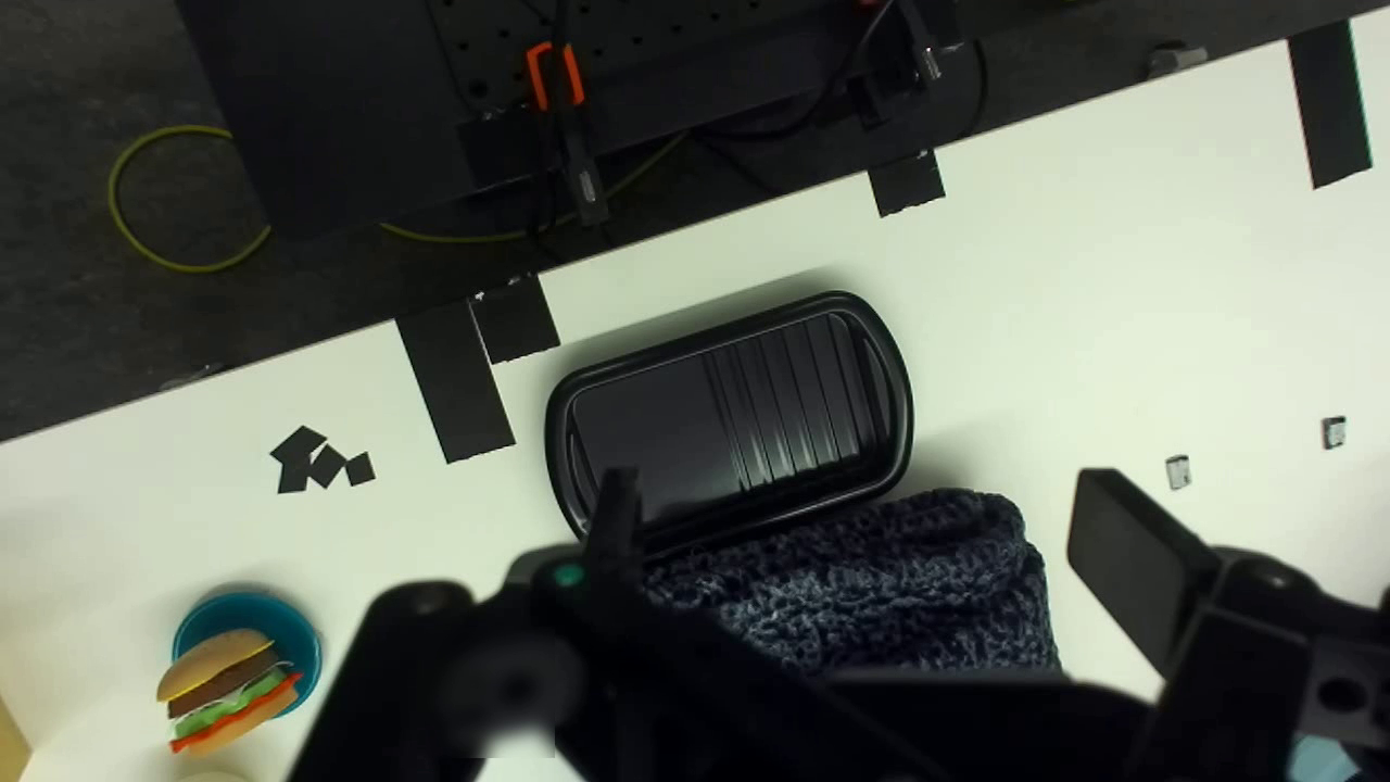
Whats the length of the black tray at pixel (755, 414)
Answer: 0.263 m
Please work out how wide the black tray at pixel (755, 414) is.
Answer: 0.150 m
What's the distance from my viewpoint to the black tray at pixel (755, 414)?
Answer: 0.581 m
